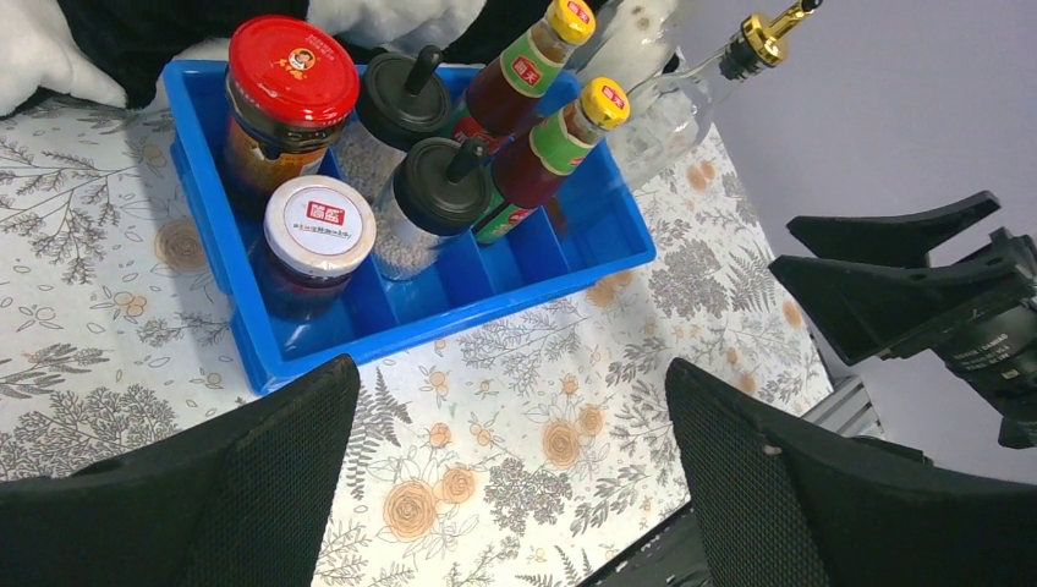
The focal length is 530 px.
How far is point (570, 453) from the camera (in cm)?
46.7
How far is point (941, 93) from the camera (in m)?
0.654
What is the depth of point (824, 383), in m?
0.739
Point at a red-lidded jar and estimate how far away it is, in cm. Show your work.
Position in the image: (292, 78)
Endpoints: (230, 116), (344, 119)
Size in the image = √((344 - 230)² + (119 - 116)²) = 114 px
Real size ≈ 6.1 cm
Depth = focal length × real size / size in the image = 530 × 6.1 / 114 = 28.4 cm
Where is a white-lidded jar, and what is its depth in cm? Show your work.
Position in the image: (318, 219)
Endpoints: (265, 237), (361, 261)
Size in the image = √((361 - 265)² + (261 - 237)²) = 99 px
Real size ≈ 5.2 cm
Depth = focal length × real size / size in the image = 530 × 5.2 / 99 = 27.8 cm
